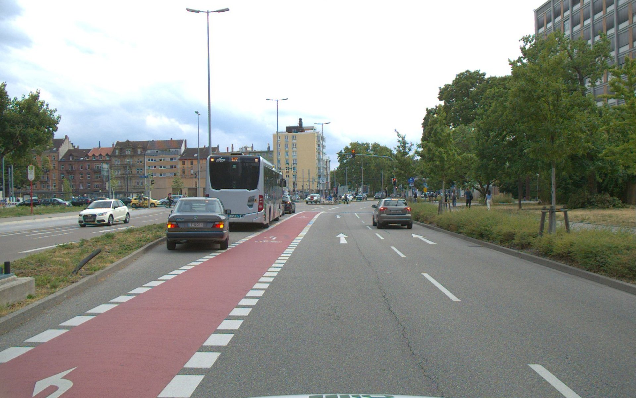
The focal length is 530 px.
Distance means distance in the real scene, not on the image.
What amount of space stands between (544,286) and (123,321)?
6.84m

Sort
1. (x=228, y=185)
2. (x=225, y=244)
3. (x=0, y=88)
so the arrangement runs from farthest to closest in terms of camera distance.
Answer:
(x=0, y=88)
(x=228, y=185)
(x=225, y=244)

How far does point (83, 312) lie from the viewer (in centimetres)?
699

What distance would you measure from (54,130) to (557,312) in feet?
156

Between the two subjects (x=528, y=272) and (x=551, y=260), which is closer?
(x=528, y=272)

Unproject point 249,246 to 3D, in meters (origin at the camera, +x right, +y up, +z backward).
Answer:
(-2.27, -1.48, -16.39)

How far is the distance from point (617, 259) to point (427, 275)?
344 centimetres

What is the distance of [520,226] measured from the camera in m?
16.3

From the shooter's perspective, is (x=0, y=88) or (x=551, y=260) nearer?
(x=551, y=260)

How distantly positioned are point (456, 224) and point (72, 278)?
52.9 ft

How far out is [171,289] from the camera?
8.75 meters

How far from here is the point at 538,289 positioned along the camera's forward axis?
891 cm

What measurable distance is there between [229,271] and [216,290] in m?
2.21

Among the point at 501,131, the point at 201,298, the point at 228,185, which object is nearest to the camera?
the point at 201,298

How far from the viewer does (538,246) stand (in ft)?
44.1

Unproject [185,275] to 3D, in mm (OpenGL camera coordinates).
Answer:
(-2639, -1462, -10295)

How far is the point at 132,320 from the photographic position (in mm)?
6501

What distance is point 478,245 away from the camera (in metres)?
17.4

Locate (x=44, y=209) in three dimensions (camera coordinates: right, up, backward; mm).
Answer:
(-24460, -1164, -46895)

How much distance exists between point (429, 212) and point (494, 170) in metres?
10.4

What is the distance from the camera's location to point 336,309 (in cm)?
732

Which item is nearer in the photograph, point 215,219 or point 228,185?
point 215,219

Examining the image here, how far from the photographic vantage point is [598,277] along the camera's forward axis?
995 centimetres
